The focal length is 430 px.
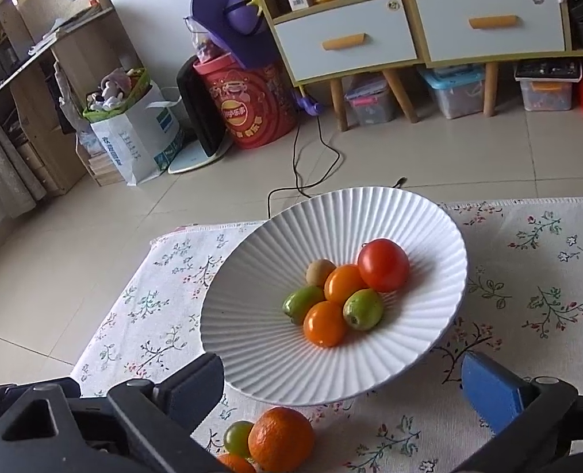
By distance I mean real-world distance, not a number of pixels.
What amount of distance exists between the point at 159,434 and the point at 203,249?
1.381 ft

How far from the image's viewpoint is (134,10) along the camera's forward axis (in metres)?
1.457

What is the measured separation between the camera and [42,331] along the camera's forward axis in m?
1.140

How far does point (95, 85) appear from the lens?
1564 mm

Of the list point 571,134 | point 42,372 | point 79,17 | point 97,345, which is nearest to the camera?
point 97,345

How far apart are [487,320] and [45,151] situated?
2206 millimetres

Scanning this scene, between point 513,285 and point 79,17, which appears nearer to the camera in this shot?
point 513,285

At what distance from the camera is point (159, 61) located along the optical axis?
5.219 feet

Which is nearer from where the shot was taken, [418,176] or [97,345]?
[97,345]

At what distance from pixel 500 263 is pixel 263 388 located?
0.199m

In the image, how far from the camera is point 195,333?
382mm

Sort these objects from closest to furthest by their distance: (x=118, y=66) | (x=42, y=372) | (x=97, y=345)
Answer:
(x=97, y=345)
(x=42, y=372)
(x=118, y=66)

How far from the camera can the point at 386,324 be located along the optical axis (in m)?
0.285

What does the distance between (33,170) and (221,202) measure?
4.546 ft

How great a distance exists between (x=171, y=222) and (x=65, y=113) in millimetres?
748

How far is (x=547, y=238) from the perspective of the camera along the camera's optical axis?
298 mm

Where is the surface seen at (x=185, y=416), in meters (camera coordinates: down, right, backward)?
(0.046, -0.029, -0.102)

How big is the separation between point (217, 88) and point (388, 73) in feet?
1.804

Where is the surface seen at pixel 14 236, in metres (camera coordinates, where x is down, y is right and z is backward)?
(-0.019, -1.467, -1.909)

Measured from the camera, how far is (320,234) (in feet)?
1.232

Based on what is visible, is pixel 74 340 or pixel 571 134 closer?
pixel 571 134

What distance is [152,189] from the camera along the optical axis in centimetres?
154.2

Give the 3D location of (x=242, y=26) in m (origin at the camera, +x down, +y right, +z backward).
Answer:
(-0.621, -0.157, -1.159)
